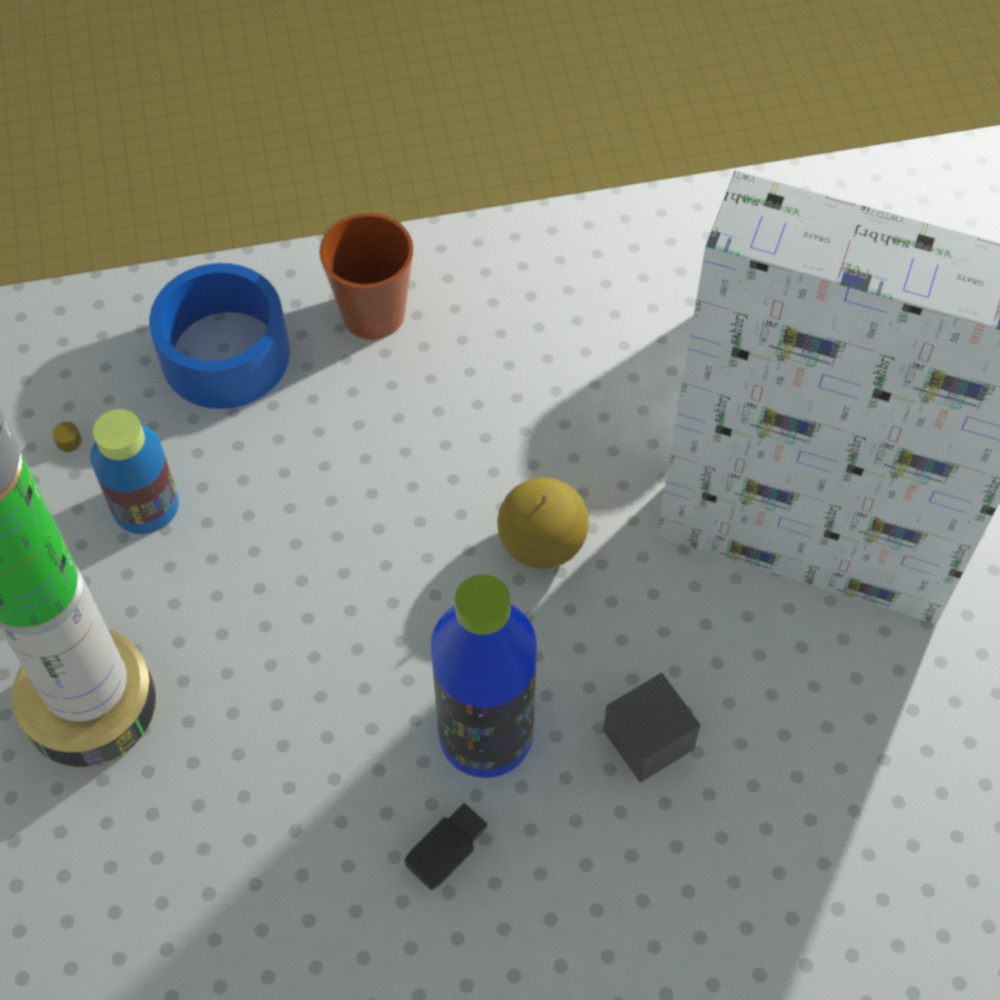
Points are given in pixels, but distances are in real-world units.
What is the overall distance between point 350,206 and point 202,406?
4.221 ft

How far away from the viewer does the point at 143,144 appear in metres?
2.48

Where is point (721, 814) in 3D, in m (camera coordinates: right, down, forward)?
(0.137, 0.195, 1.038)

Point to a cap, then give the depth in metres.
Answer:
(66, 436), 1.162 metres

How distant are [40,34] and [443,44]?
626 millimetres

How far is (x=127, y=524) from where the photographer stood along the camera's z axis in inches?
44.39

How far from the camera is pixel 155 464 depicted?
3.557 ft

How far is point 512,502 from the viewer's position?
3.581 feet

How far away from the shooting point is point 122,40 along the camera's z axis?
258.7 cm

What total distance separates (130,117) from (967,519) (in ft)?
6.00

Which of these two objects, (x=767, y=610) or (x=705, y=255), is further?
(x=767, y=610)

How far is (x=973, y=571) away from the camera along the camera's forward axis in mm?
1122

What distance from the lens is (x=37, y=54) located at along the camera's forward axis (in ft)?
8.44

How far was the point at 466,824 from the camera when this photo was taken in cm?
101.9

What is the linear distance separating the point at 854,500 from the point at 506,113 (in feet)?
5.32

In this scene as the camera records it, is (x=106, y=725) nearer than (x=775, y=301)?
No

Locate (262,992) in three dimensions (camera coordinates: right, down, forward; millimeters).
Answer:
(-140, 290, 984)

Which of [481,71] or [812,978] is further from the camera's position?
[481,71]

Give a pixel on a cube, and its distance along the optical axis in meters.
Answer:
[651, 727], 1.022 meters
